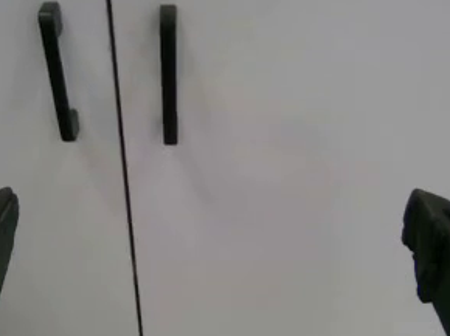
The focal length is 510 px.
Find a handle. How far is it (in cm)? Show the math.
Location: (48, 16)
Edge pixels: (47, 2), (69, 141)
Size in the image = √((69 - 47)² + (141 - 2)²) = 141 px
Actual size ≈ 10.0 cm
Depth = focal length · actual size / size in the image = 510 · 10.0 / 141 = 36.2 cm
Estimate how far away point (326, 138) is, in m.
0.41
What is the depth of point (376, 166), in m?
0.43
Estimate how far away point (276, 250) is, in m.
0.49
